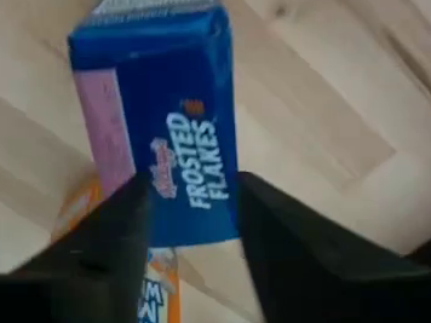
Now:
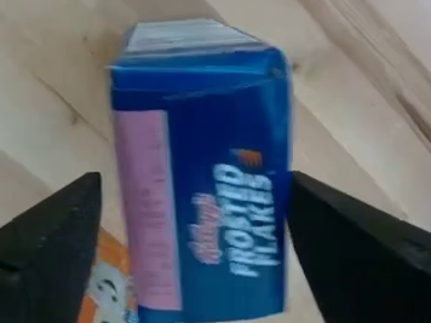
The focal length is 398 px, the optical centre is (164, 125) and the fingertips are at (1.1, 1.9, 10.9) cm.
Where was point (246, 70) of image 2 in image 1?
[187, 31]
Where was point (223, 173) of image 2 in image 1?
[171, 121]
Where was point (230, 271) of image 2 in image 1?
[187, 204]
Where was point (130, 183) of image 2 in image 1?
[95, 132]
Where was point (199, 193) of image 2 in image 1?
[155, 139]
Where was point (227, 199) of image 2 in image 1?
[177, 143]
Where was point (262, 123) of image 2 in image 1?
[204, 76]
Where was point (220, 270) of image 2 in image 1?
[178, 203]
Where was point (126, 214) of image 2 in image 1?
[96, 159]
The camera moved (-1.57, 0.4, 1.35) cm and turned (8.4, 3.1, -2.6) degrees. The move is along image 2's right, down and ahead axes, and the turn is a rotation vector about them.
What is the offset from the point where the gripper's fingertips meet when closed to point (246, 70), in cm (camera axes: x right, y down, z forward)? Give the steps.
In image 1: (187, 31)
Lens distortion: small
Without the rotation = (187, 31) rotated by (-8.4, -3.1, 2.6) degrees = (168, 92)
Parallax in x = 168 − 246 = -78 px
Pixels from centre = 168 − 164 = 4 px
Depth = (focal length × move right − pixels from centre × move ahead) / parallax = (398 × (-1.57) − 4 × 1.35) / (-78) = (-624.86 − 5.4) / (-78) = -630.26 / (-78) = 8.1 cm
Right of the camera = (x − centre x) × depth / focal length = (246 − 164) × 8.1 / 398 = 1.7 cm
Down from the camera = (y − centre y) × depth / focal length = (70 − 125) × 8.1 / 398 = -1.1 cm
Offset = (right, down, depth) − fingertips = (1.7, -1.1, 8.1) − (1.1, 1.9, 10.9) = (0.6, -3.0, -2.8) cm
Would closing now pinch that exact spot? no
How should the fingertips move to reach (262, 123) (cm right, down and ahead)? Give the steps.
In image 1: (204, 76)
Lens distortion: small
Without the rotation = (204, 76) rotated by (-8.4, -3.1, 2.6) degrees = (183, 136)
Parallax in x = 183 − 262 = -79 px
Pixels from centre = 183 − 164 = 19 px
Depth = (focal length × move right − pixels from centre × move ahead) / parallax = (398 × (-1.57) − 19 × 1.35) / (-79) = (-624.86 − 25.65) / (-79) = -650.51 / (-79) = 8.2 cm
Right of the camera = (x − centre x) × depth / focal length = (262 − 164) × 8.2 / 398 = 2.0 cm
Down from the camera = (y − centre y) × depth / focal length = (123 − 125) × 8.2 / 398 = 0.0 cm
Offset = (right, down, depth) − fingertips = (2.0, 0.0, 8.2) − (1.1, 1.9, 10.9) = (0.9, -1.9, -2.7) cm
Would closing now pinch that exact spot? no
